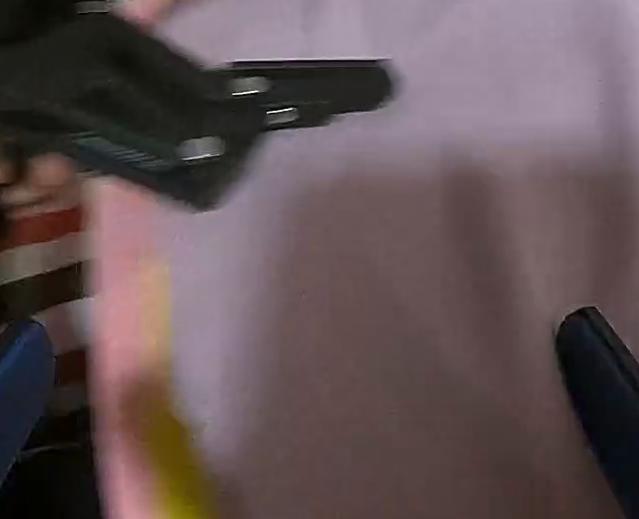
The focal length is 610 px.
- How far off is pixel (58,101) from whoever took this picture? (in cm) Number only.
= 15.1
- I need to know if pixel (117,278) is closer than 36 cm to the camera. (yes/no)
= yes
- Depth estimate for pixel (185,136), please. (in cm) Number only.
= 15.3
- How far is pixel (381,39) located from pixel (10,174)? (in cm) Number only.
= 15.3
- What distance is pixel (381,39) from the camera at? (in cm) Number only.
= 19.5
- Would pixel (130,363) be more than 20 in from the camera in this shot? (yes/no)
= no
